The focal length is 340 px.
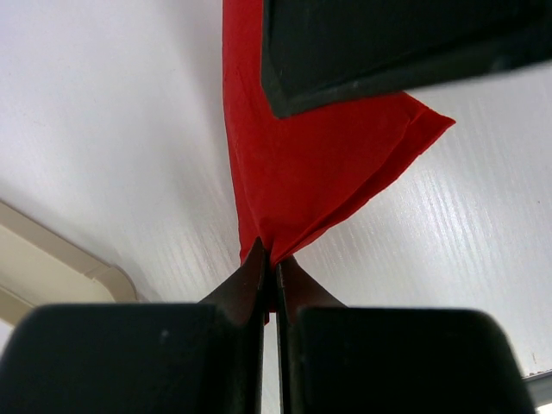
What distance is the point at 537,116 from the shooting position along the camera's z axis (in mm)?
162

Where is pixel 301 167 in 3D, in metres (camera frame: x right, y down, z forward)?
(0.010, -0.016, 0.133)

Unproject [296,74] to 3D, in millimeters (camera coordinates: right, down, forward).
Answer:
(4, -31, 78)

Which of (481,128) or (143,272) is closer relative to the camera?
(481,128)

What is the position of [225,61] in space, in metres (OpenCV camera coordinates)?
(-0.025, -0.072, 0.164)

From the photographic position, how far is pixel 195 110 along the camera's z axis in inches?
6.86

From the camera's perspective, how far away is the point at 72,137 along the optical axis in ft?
0.594

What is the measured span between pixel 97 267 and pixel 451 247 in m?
0.184

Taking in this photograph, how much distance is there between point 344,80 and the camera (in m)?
0.064

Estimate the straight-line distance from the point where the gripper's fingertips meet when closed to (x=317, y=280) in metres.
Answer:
0.043

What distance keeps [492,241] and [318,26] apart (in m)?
0.155

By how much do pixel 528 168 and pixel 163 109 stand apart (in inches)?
7.31

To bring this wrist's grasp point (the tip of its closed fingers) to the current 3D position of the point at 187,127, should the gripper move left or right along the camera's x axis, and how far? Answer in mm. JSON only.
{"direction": "left", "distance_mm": 43}

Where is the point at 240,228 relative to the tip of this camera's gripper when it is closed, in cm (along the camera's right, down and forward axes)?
(-1.6, -0.8, 2.7)

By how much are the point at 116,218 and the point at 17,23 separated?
0.114 m

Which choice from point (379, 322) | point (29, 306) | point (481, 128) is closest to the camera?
point (379, 322)

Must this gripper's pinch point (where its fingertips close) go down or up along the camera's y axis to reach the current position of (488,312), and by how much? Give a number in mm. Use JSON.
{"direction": "down", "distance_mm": 35}

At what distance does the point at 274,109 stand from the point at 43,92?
15.5cm

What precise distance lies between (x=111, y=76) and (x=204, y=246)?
0.102 m

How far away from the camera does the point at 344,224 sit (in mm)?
174

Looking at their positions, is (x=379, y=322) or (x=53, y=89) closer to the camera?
(x=379, y=322)

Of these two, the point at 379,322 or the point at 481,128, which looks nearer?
the point at 379,322

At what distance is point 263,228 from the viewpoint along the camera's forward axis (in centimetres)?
13.2

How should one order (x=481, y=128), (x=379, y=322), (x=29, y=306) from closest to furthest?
(x=379, y=322), (x=481, y=128), (x=29, y=306)

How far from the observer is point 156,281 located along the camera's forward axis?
0.186m

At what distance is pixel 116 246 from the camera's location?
185mm

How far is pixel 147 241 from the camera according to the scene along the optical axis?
184mm
